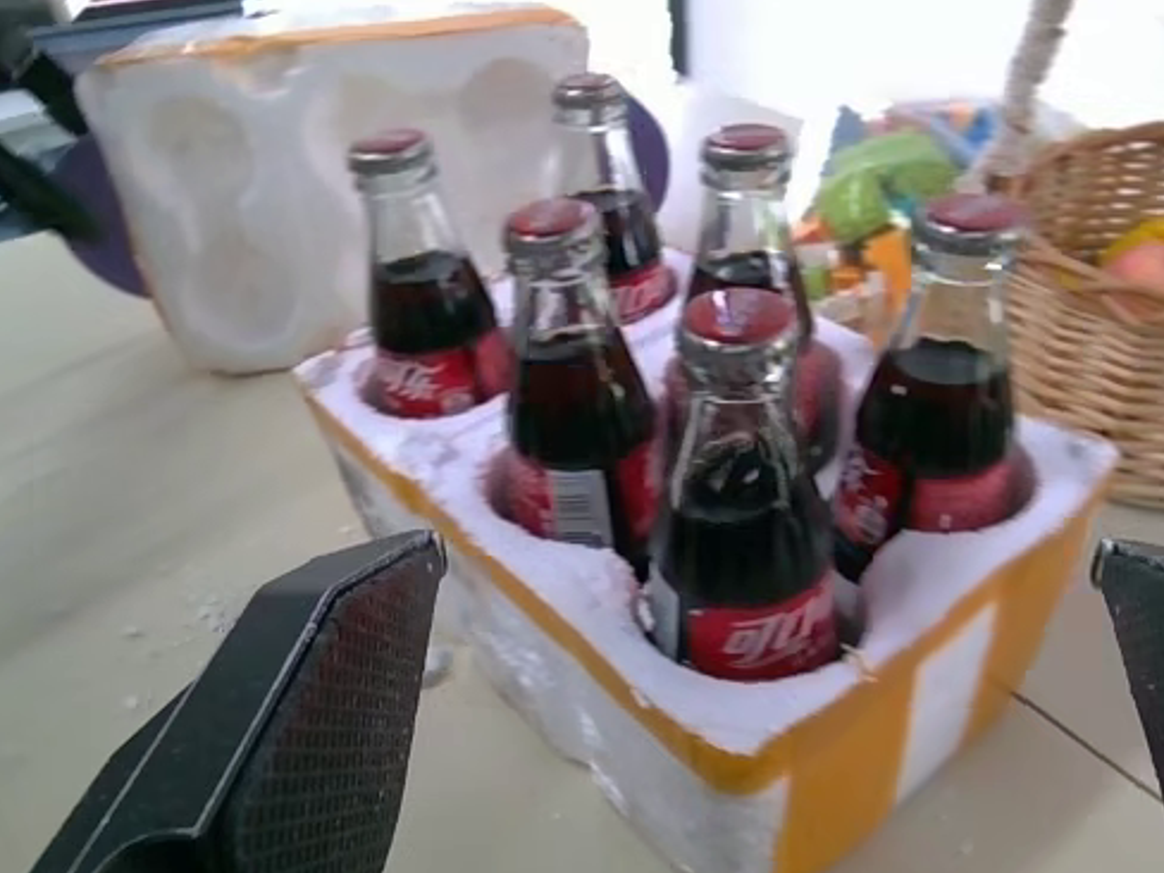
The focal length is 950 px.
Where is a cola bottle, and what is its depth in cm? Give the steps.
Position in the image: (743, 578)
Opposite edges: (717, 292), (747, 680)
Span in the image = sqrt((747 - 717)**2 + (680 - 292)**2) = 389 px
True span ~ 9.2 cm
Distance from the camera = focal length * true span / span in the image = 950 * 9.2 / 389 = 22.5 cm
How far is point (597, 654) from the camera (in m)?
0.239
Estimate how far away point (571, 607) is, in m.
0.248
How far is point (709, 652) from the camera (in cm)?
22.8
